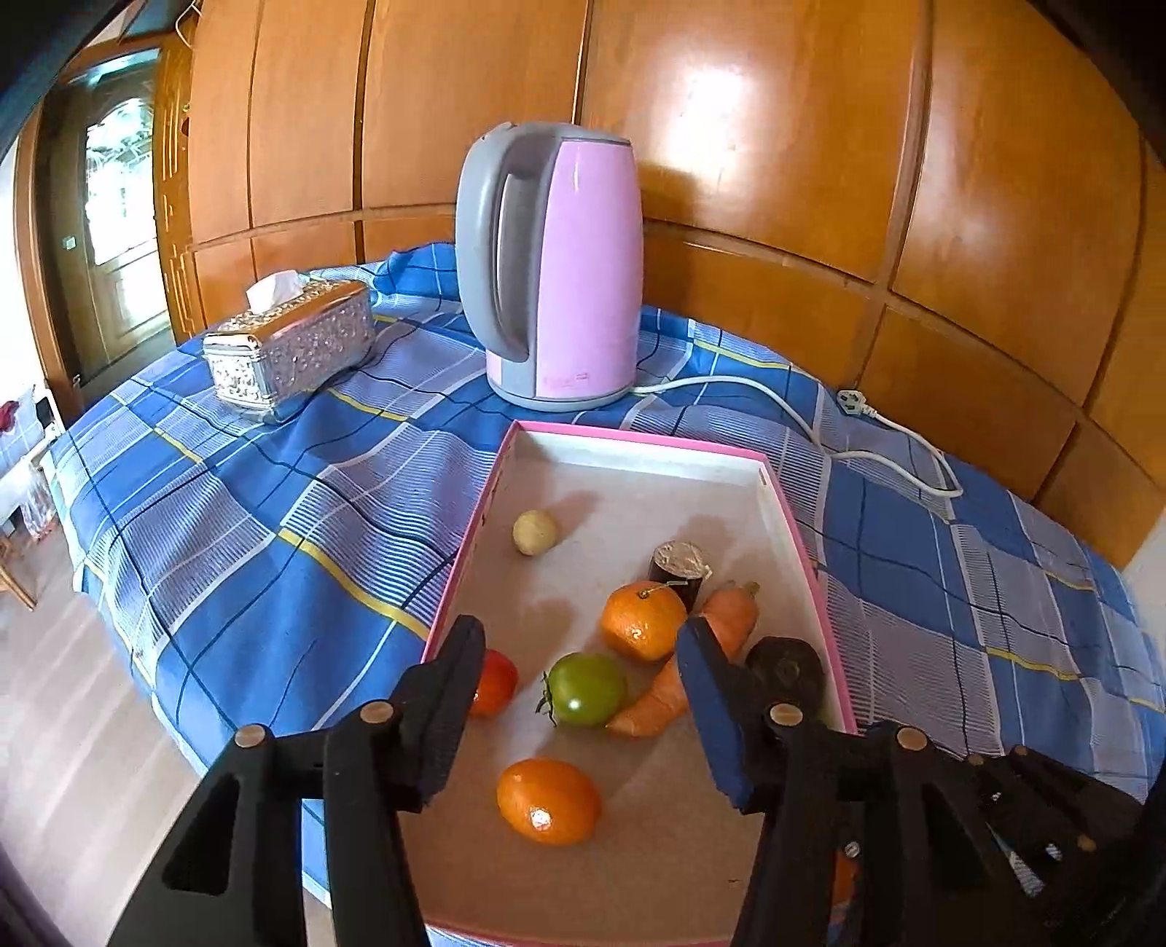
If the image is cropped to the columns between its left edge and the carrot's center, is the red tomato seen at (495, 680)'s center inside the crop?
Answer: yes
Moving straight at a fixed speed, which of the carrot or the pink kettle would take the camera fewer seconds to touch?
Answer: the carrot
An arrow drawn on the photo from the red tomato seen at (495, 680) to the carrot points which way horizontally, right or left?
Answer: right
Moving straight from the camera at a steady speed, which of the pink kettle or the carrot would be reached sooner?
Answer: the carrot
